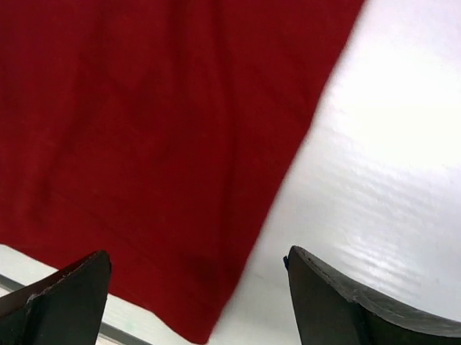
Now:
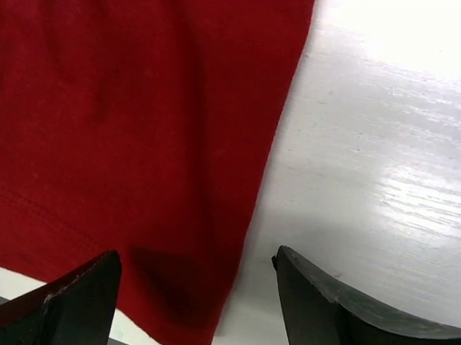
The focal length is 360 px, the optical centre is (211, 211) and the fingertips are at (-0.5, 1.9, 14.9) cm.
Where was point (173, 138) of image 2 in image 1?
[213, 179]
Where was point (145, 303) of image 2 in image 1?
[168, 298]
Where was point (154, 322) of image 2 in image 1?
[173, 314]
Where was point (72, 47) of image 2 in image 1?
[152, 108]
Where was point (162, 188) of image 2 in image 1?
[197, 213]
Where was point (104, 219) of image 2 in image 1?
[145, 231]
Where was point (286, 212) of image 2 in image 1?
[284, 235]
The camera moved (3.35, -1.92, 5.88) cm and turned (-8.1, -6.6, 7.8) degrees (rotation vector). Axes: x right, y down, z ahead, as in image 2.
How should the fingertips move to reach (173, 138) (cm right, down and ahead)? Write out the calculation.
Same point in image 1: (213, 179)
Lens distortion: small
Corrected for the turn = (213, 179) rotated by (8.1, 6.6, -7.8) degrees = (247, 124)
Parallax in x = 247 − 173 = 74 px
Pixels from centre = 247 − 211 = 36 px
Depth = (focal length × move right − pixels from centre × move ahead) ÷ parallax = (360 × 3.35 − 36 × 5.88) ÷ 74 = (1206 − 211.68) ÷ 74 = 994.32 ÷ 74 = 13.4 cm
Right of the camera = (x − centre x) × depth ÷ focal length = (173 − 211) × 13.4 ÷ 360 = -1.4 cm
Down from the camera = (y − centre y) × depth ÷ focal length = (138 − 211) × 13.4 ÷ 360 = -2.7 cm
From the fingertips = (right, down, depth) − fingertips = (-1.4, -2.7, 13.4) − (-0.5, 1.9, 14.9) = (-0.9, -4.6, -1.5) cm
Is that point where the fingertips would close? no
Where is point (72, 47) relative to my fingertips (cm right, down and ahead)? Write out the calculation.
Same point in image 1: (152, 108)
Lens distortion: small
Corrected for the turn = (152, 108) rotated by (8.1, 6.6, -7.8) degrees = (175, 59)
Parallax in x = 175 − 72 = 103 px
Pixels from centre = 175 − 211 = -36 px
Depth = (focal length × move right − pixels from centre × move ahead) ÷ parallax = (360 × 3.35 − (-36) × 5.88) ÷ 103 = (1206 − (-211.68)) ÷ 103 = 1417.68 ÷ 103 = 13.8 cm
Right of the camera = (x − centre x) × depth ÷ focal length = (72 − 211) × 13.8 ÷ 360 = -5.3 cm
Down from the camera = (y − centre y) × depth ÷ focal length = (47 − 211) × 13.8 ÷ 360 = -6.3 cm
From the fingertips = (right, down, depth) − fingertips = (-5.3, -6.3, 13.8) − (-0.5, 1.9, 14.9) = (-4.8, -8.2, -1.1) cm
Is that point where the fingertips would close? no
